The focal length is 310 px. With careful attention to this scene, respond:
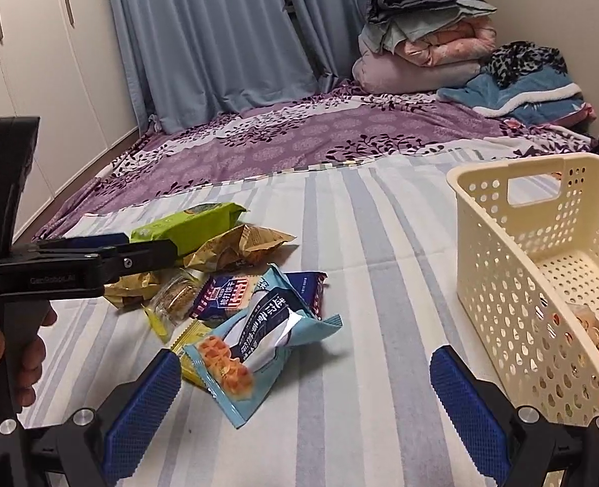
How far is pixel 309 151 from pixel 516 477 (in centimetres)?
84.6

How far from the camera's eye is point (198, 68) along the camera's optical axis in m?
1.327

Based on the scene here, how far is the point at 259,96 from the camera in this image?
1.429 m

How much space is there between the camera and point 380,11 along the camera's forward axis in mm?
955

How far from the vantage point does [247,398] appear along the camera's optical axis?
19.1 cm

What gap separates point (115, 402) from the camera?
0.230 ft

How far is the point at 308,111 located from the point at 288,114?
0.084 m

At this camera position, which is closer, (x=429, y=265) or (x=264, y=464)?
(x=264, y=464)

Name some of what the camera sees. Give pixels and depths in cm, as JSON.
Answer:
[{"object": "cream perforated plastic basket", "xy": [484, 241], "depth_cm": 15.8}]

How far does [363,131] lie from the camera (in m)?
0.894

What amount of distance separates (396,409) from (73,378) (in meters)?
0.318

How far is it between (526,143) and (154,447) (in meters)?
0.956

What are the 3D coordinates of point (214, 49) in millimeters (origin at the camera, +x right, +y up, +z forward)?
(-415, 951, 1274)

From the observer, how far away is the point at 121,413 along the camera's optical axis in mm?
66

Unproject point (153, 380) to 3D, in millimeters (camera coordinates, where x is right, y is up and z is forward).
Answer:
(-47, -43, 85)

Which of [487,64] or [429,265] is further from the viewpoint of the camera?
[487,64]

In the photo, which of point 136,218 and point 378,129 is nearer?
point 136,218

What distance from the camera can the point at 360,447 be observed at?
0.520 feet
